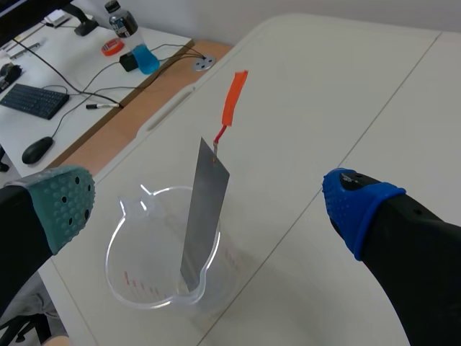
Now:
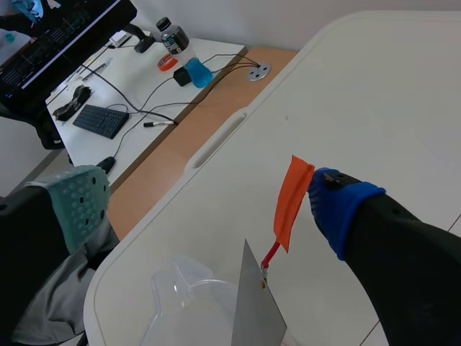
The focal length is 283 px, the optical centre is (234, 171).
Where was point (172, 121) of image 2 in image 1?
[117, 104]
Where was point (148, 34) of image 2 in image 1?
[90, 17]
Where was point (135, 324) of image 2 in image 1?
[92, 259]
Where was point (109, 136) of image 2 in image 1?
[45, 117]
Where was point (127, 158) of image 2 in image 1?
[67, 138]
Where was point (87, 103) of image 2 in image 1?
[17, 82]
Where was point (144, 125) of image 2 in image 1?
[86, 106]
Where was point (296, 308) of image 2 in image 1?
[234, 226]
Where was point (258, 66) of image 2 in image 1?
[204, 58]
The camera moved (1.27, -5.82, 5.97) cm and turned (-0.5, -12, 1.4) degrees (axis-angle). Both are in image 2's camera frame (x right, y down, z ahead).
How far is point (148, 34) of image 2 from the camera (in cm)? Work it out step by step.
In image 1: (90, 17)
Lens distortion: small
Corrected for the turn = (90, 17) rotated by (0.5, 12, -1.4) degrees = (155, 29)
Parallax in x = 155 − 148 = 7 px, too small to triangulate
Depth by eye ≈ 144.1 cm
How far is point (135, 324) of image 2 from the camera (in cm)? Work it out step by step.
In image 1: (92, 259)
Lens distortion: small
Corrected for the turn = (92, 259) rotated by (0.5, 12, -1.4) degrees = (162, 252)
Parallax in y = 252 − 324 = -72 px
Pixels from centre = 252 − 171 = 81 px
Depth = (focal length × move down − pixels from centre × move ahead) ÷ parallax = (283 × (-5.82) − 81 × 5.97) ÷ (-72) = (-1647.06 − 483.57) ÷ (-72) = -2130.63 ÷ (-72) = 29.6 cm
